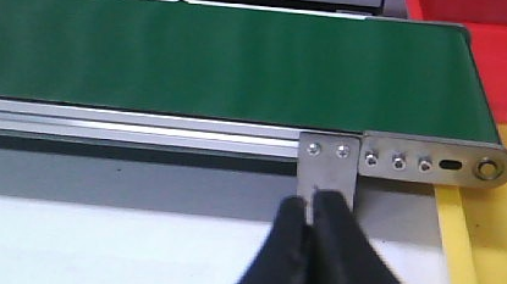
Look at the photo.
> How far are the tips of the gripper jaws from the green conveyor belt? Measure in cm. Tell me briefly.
About 26.4 centimeters.
